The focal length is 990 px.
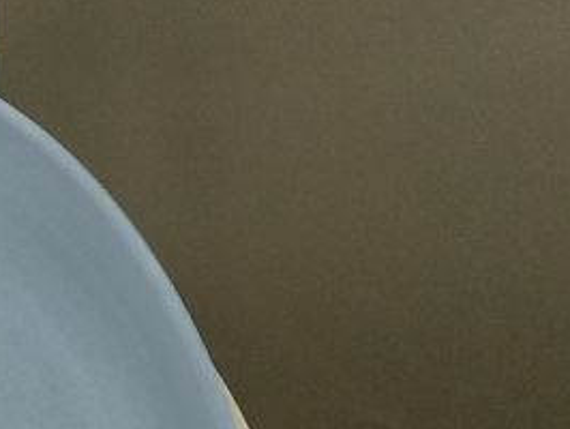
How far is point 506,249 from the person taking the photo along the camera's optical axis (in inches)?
10.22

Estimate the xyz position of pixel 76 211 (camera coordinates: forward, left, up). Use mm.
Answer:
(196, 42, 1)

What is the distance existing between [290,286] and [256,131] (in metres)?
0.043

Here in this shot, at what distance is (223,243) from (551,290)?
0.084 metres

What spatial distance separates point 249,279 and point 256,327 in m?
0.012

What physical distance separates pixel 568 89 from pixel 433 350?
0.076m

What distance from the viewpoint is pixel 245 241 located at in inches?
10.61

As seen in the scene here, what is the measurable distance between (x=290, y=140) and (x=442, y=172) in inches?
1.62

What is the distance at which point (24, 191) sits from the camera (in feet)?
0.647

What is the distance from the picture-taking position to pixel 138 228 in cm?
27.3

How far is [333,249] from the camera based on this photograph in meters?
0.266

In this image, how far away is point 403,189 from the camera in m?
0.266

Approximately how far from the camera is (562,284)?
25.6 cm

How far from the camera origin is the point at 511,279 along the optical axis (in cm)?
25.8

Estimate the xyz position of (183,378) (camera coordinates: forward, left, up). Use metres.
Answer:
(0.180, 0.018, -0.029)

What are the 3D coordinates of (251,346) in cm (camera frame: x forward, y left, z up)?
(26.4, 0.9, -3.4)

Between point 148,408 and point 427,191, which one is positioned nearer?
point 148,408

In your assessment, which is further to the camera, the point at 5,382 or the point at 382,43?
the point at 382,43

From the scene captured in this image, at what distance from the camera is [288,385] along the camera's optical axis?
0.858 feet

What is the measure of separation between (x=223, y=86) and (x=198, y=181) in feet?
0.092

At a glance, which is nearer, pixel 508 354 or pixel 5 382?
pixel 5 382
